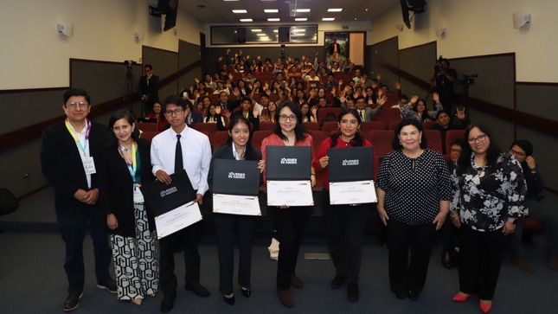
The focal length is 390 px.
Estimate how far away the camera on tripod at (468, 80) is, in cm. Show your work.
Opposite edges: (460, 79), (476, 78)
True size ≈ 30.4 cm
Size in the image = √((476 - 460)² + (79 - 78)²) = 16 px
Depth = focal length · true size / size in the image = 390 · 30.4 / 16 = 741.0 cm
